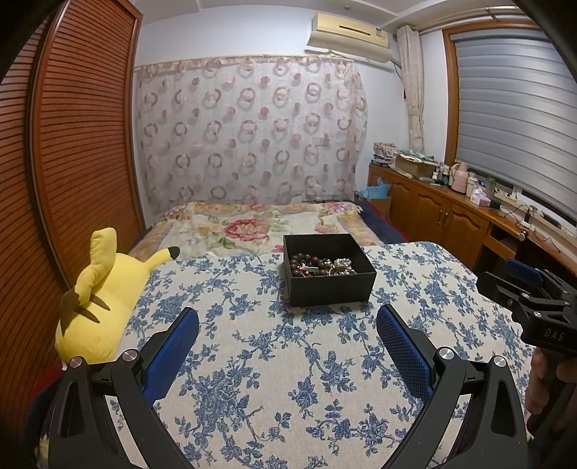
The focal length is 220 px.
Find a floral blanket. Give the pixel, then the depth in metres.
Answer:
[252, 224], 1.270 metres

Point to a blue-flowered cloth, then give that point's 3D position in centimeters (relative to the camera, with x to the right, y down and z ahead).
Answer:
[289, 361], at (0.1, 13.8, 24.0)

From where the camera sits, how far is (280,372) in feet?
0.741

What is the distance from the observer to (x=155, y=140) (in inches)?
66.35

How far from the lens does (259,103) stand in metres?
1.753

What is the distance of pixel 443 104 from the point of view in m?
1.384

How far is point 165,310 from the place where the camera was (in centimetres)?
30.0

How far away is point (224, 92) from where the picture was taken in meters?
1.636

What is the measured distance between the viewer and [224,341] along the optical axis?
26.2 cm

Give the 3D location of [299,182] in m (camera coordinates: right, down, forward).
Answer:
(0.118, -0.646, 2.194)

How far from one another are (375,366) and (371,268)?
0.146m

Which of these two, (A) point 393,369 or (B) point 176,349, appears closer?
(B) point 176,349

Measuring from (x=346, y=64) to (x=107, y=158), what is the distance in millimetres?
2229

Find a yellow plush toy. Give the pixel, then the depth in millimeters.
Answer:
(105, 299), 412 millimeters

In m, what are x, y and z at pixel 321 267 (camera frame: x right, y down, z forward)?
(0.055, 0.035, 0.362)

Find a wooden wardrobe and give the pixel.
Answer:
(72, 144)

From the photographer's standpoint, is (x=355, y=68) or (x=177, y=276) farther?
(x=355, y=68)

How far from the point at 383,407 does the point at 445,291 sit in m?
0.270

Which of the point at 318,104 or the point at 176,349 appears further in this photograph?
the point at 318,104

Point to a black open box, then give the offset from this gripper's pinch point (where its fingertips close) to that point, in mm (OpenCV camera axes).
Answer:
[330, 285], offset (60, 22, 176)

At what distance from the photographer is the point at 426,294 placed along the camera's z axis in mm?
337

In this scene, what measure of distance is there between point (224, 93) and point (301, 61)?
0.804 meters

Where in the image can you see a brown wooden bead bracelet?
(305,265)
